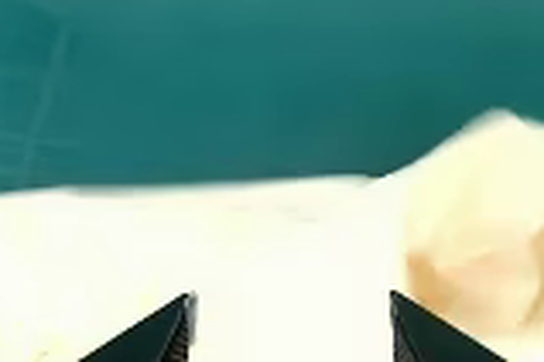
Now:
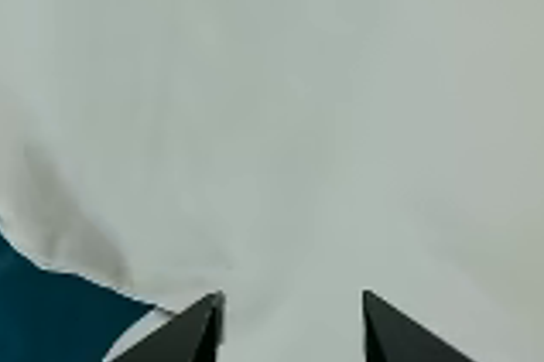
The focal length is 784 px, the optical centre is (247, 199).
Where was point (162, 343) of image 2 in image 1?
on the gripper
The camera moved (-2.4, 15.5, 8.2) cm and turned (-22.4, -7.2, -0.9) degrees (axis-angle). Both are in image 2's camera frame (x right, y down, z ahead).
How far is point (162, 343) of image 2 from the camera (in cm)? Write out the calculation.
Same point in image 1: it moves with the camera, so can't triangulate
Depth by eye: about 13.9 cm
